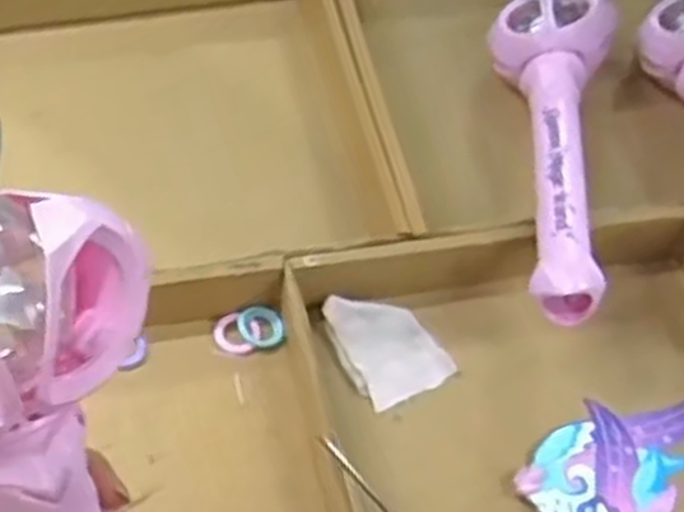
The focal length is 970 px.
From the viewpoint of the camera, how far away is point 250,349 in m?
0.785

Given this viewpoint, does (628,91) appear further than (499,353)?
Yes

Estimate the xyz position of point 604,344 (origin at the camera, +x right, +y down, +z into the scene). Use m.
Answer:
(0.200, 0.072, 0.801)

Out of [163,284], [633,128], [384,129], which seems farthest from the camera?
[633,128]

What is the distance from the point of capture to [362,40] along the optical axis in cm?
92.0

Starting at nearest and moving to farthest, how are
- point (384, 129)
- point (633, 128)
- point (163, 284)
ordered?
point (163, 284) → point (384, 129) → point (633, 128)

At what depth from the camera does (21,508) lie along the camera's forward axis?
1.008ft

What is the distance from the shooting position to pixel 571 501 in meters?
0.747

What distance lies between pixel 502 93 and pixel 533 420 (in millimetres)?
313

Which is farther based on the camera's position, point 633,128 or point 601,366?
point 633,128

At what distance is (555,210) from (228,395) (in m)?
0.287

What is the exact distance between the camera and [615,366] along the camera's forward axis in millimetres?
801

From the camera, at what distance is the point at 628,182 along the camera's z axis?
0.959m

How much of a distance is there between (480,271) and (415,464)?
17.7 cm

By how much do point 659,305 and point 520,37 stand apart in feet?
0.862

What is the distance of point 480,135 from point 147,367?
14.36 inches

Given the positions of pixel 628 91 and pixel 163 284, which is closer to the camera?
pixel 163 284

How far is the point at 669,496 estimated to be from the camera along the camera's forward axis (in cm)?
75.9

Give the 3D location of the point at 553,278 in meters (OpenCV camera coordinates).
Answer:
(0.150, 0.019, 0.751)

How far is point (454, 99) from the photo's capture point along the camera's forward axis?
3.062ft

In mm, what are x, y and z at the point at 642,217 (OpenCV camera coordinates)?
(249, -28, 895)

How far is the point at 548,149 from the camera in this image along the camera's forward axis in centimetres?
84.1

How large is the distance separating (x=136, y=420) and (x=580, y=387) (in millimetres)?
349
